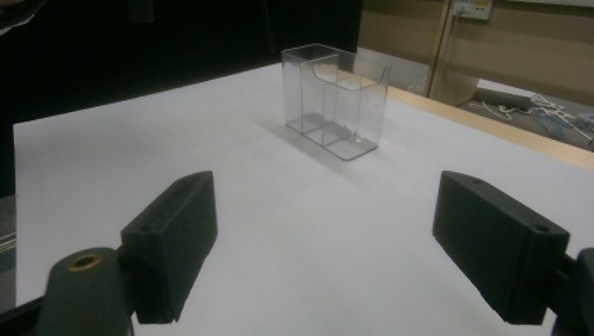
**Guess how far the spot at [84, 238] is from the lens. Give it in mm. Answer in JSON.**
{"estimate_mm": 262}

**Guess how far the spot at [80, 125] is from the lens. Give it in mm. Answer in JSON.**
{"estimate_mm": 433}

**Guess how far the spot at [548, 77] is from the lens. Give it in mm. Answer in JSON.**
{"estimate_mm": 1338}

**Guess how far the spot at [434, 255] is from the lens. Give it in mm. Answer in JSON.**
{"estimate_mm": 241}

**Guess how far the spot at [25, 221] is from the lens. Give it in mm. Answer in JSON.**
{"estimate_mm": 280}

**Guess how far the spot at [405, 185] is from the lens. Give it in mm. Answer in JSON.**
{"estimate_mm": 315}

